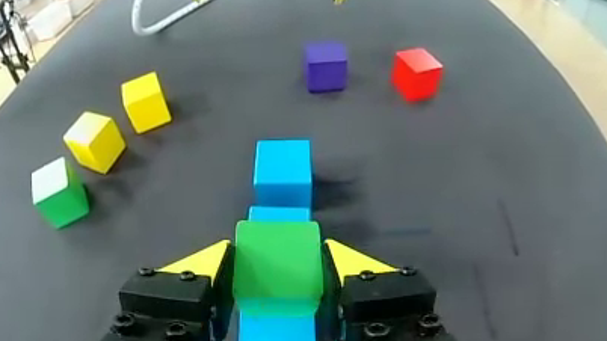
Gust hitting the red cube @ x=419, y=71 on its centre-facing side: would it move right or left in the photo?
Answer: right
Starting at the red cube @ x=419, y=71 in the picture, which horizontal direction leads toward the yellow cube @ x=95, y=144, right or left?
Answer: left
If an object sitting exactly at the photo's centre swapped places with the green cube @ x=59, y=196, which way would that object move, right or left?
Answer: left
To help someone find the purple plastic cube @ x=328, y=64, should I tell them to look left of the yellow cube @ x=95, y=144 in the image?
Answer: no
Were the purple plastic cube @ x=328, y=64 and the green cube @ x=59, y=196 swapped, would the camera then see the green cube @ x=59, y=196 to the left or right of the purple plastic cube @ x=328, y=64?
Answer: right
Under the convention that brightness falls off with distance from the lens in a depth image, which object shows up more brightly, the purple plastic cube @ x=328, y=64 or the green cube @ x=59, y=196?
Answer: the green cube
